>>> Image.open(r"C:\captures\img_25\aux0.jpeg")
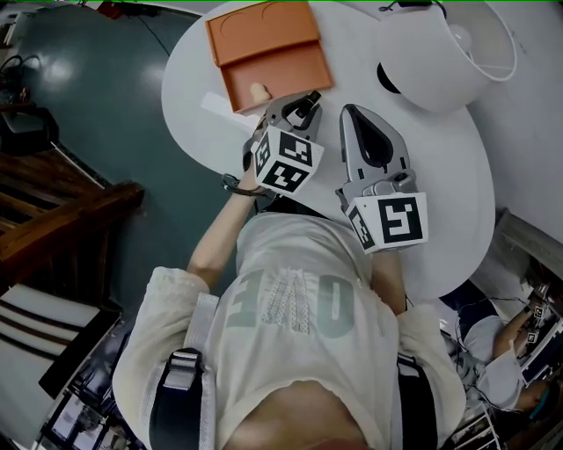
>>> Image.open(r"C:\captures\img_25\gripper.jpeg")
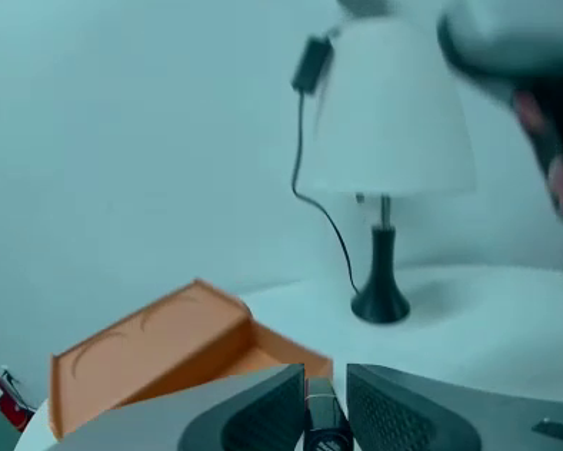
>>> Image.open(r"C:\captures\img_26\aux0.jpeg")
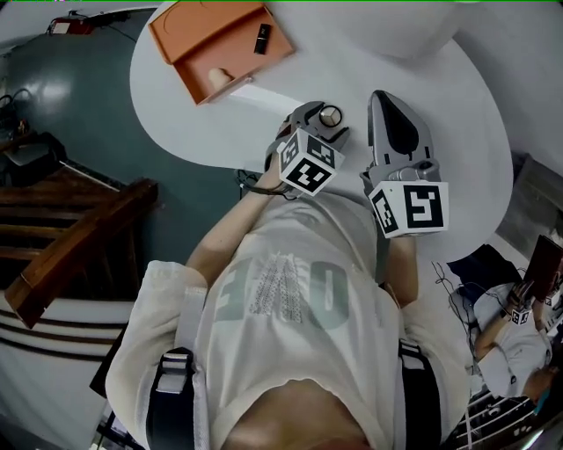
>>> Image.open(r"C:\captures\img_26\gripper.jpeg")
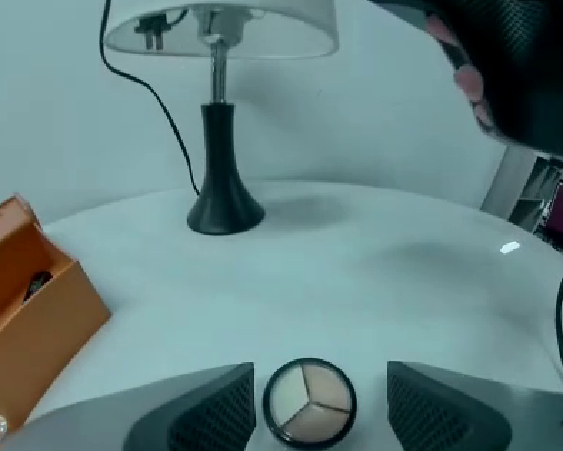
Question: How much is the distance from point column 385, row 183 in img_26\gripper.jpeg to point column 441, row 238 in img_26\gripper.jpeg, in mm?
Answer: 245

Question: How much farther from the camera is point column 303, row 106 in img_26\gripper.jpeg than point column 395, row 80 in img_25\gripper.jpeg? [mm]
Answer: 194

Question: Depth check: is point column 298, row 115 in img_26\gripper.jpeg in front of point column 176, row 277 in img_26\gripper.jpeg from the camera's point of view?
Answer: no

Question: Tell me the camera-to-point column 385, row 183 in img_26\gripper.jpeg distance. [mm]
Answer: 471

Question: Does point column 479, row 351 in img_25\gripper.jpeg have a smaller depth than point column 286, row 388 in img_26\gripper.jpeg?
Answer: no

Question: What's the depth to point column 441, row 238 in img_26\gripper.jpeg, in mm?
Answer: 256

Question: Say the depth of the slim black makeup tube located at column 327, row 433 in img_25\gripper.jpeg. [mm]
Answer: 67

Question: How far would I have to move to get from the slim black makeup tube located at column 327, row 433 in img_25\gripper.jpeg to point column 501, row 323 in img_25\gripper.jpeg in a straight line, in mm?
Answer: 340

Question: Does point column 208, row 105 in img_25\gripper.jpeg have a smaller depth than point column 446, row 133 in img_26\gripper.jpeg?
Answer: yes

